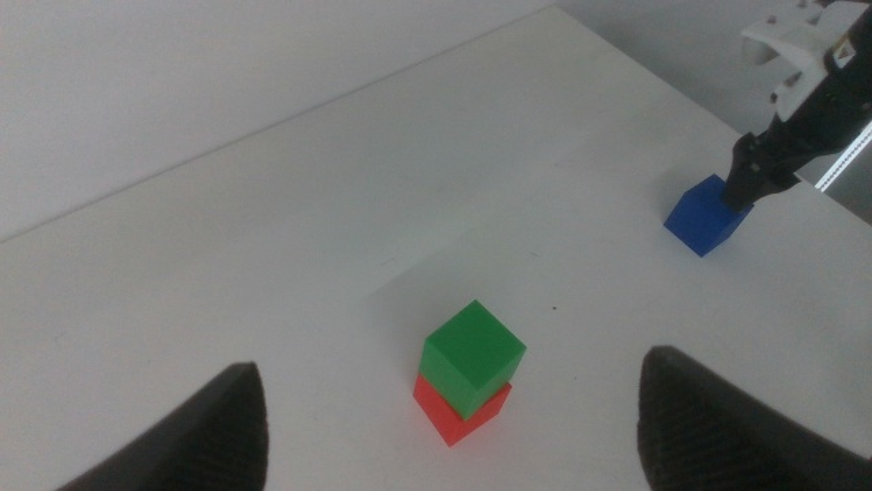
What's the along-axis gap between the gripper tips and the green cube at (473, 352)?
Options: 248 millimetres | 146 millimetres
248 millimetres
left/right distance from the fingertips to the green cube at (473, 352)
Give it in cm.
right by 2.0 centimetres
